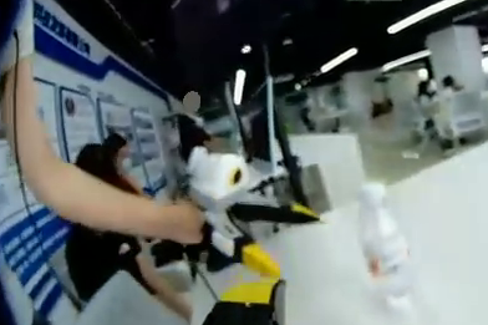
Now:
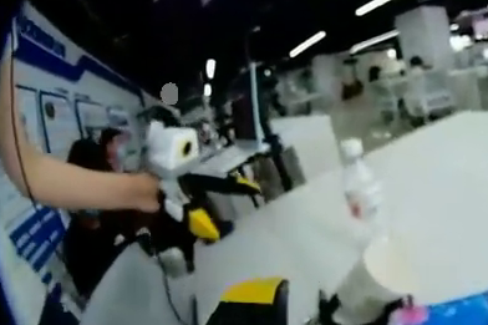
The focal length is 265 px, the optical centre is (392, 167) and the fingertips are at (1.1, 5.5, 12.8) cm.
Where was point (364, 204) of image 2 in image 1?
[383, 263]
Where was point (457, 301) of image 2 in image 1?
out of view
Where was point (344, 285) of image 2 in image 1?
out of view
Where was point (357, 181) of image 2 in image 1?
[378, 235]
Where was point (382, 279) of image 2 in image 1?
out of view
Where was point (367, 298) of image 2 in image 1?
out of view
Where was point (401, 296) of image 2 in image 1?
out of view
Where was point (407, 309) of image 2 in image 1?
out of view
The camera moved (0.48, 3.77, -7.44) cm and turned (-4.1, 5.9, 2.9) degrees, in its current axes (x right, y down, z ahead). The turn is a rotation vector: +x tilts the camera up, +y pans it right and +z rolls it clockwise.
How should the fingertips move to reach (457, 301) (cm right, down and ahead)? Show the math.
Match in image 1: out of view, so can't triangulate
Estimated depth ≈ 25.6 cm
Right of the camera ≈ 7.1 cm
Down from the camera ≈ 14.6 cm
From the fingertips = (right, down, depth) - fingertips = (7.1, 14.6, 25.6) - (1.1, 5.5, 12.8) = (6.0, 9.1, 12.8) cm
Between the fingers? no
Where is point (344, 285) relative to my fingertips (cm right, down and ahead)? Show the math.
Match in image 1: out of view, so can't triangulate
Estimated depth ≈ 28.2 cm
Right of the camera ≈ -5.6 cm
Down from the camera ≈ 13.7 cm
From the fingertips = (right, down, depth) - fingertips = (-5.6, 13.7, 28.2) - (1.1, 5.5, 12.8) = (-6.7, 8.2, 15.4) cm
Between the fingers? no
